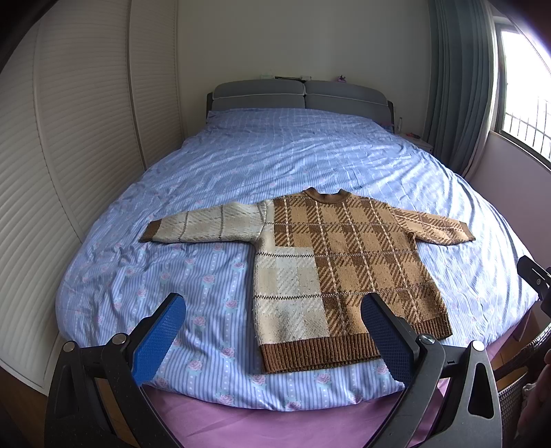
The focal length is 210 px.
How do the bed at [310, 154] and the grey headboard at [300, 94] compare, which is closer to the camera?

bed

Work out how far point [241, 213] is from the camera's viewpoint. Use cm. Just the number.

52.6

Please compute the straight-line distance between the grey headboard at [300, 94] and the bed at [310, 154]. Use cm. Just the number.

131.9

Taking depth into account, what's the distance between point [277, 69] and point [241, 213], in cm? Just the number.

207.3

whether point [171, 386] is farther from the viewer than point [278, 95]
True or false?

False.

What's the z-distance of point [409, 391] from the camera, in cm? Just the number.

4.1

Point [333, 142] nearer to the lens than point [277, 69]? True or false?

True.

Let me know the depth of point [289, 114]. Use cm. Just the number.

153.4

